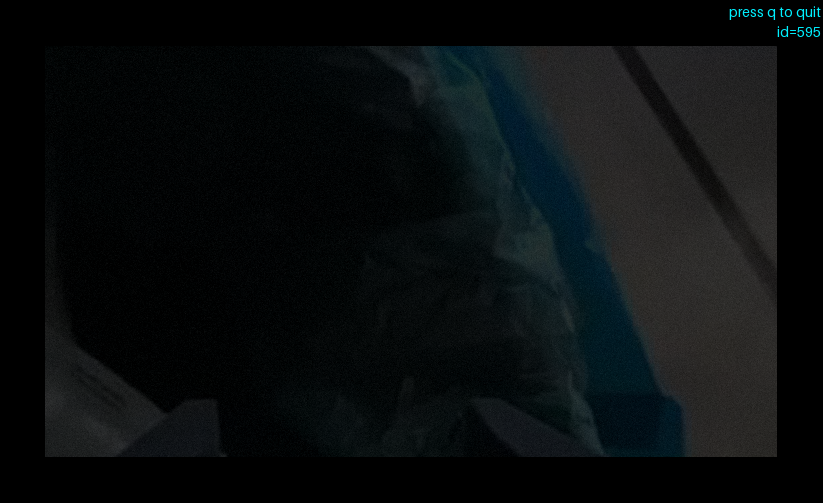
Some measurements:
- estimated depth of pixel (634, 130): 2.07m
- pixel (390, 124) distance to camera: 0.17m
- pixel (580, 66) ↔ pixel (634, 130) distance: 0.19m
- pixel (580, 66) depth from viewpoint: 2.04m
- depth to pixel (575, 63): 2.04m
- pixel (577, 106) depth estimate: 1.99m
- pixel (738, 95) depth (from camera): 2.33m
